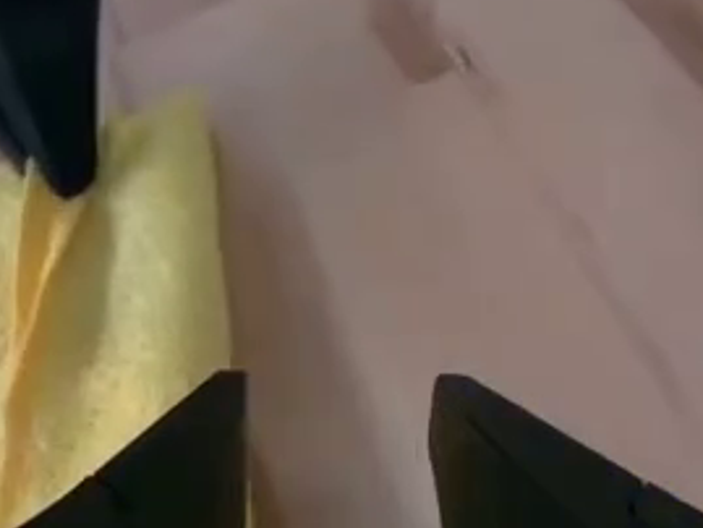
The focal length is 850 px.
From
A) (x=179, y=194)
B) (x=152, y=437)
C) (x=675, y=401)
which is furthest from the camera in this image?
(x=179, y=194)

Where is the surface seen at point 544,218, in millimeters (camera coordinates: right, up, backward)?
(40, 10, -182)

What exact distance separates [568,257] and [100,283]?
10.5 centimetres

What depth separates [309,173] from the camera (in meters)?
0.20

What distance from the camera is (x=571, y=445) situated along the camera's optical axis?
0.285 ft

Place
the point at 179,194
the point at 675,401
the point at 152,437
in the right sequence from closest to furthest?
the point at 152,437 < the point at 675,401 < the point at 179,194

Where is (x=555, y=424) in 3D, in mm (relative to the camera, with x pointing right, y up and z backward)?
(37, -30, -159)

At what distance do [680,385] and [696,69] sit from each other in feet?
0.25

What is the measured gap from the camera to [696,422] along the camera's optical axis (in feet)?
0.51

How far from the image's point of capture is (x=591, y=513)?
0.07m

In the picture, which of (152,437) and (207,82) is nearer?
(152,437)

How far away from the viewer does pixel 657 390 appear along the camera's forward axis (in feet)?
0.52

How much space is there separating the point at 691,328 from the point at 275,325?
82 mm

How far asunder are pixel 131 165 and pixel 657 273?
0.414ft

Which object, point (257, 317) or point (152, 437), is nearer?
point (152, 437)

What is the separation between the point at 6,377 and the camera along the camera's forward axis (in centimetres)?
18.7

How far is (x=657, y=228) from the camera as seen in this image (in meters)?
0.17

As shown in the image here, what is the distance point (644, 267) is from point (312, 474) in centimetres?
7.6

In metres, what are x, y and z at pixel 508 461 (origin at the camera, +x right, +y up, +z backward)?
(0.015, -0.019, -0.083)

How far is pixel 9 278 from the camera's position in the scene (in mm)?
202

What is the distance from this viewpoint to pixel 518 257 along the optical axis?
0.586 ft

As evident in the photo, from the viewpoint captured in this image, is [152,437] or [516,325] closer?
[152,437]
